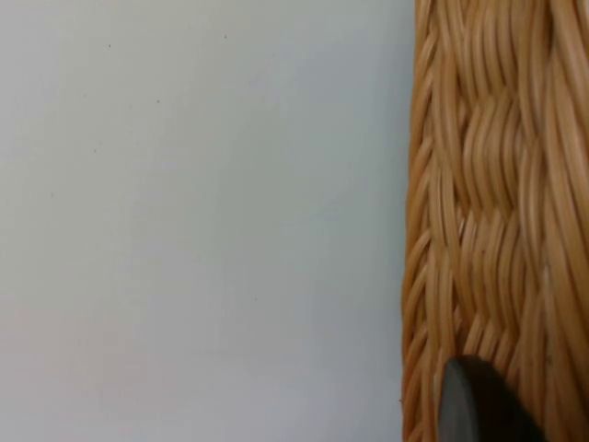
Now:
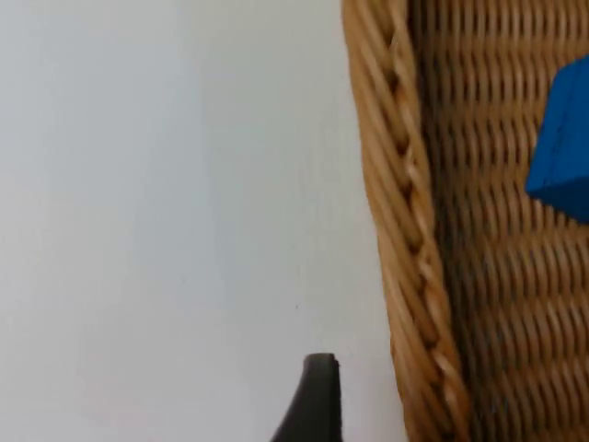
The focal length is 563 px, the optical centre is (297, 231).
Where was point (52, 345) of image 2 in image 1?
out of view
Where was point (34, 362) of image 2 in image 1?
out of view
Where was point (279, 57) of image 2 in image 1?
out of view
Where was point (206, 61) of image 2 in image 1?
out of view
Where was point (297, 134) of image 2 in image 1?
out of view
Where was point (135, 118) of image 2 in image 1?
out of view
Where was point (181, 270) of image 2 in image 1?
out of view
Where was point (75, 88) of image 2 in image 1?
out of view
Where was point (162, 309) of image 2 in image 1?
out of view
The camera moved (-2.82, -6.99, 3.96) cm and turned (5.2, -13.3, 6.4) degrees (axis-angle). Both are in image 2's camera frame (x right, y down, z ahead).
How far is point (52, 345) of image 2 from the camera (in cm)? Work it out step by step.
Same point in image 1: out of view, so can't triangulate
Depth by eye ~ 18.2 cm
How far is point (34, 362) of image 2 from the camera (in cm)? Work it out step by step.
Same point in image 1: out of view, so can't triangulate
Depth by eye ~ 18.0 cm
